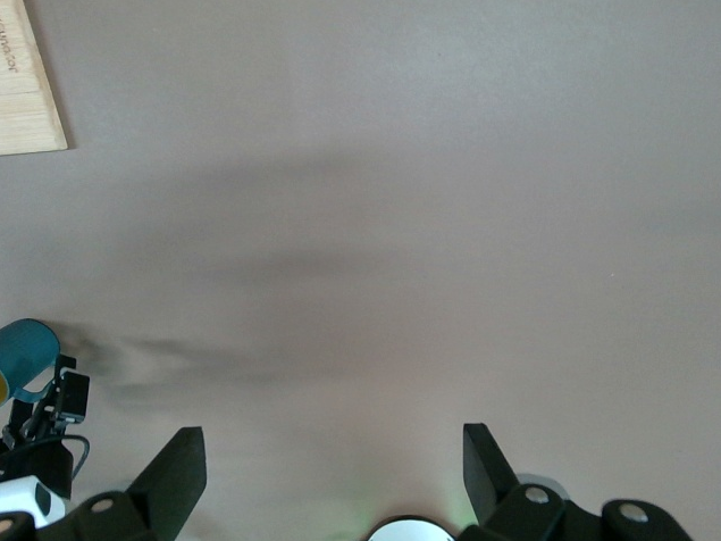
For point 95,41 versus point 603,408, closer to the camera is point 95,41.
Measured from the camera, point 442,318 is 57.4 centimetres away.
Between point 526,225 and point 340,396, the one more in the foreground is point 526,225.
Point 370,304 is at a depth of 57.2 centimetres.
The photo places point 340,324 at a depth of 58.5 centimetres.
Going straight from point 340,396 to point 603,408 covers 36.9 centimetres.
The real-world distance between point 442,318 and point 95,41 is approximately 51.8 centimetres.
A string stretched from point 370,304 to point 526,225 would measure 21.5 centimetres.
